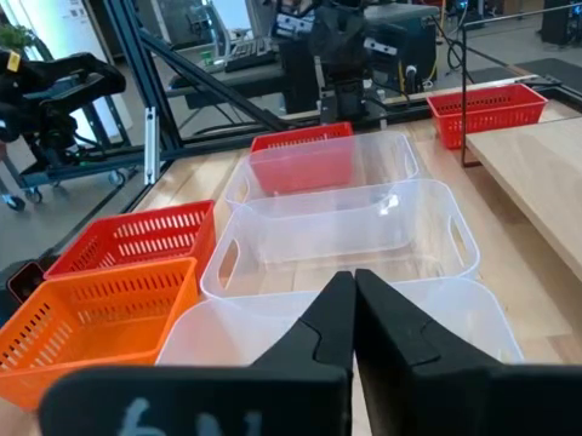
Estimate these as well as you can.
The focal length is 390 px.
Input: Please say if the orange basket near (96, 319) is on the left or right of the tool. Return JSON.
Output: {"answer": "left"}
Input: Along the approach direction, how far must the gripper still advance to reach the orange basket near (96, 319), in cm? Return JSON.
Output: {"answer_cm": 23.4}
